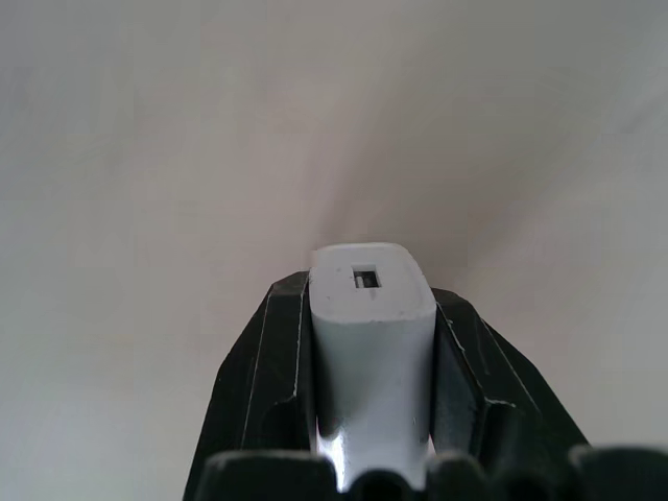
**Question:** Hey, which is nearer the camera, the surface at <267, 253> or the surface at <432, 442>? Format: JSON
**Answer:** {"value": "surface at <432, 442>"}

**Question:** depth of the charger at <373, 346>
Use inches. Format: JSON
**Answer:** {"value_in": 2.8}

**Question:** How far is the charger at <373, 346> from the surface at <419, 380>? Use inches. Format: JSON
**Answer:** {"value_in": 0.5}

**Question:** Depth of the surface at <419, 380> from the viewer? Use inches. Format: JSON
**Answer:** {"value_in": 3.0}

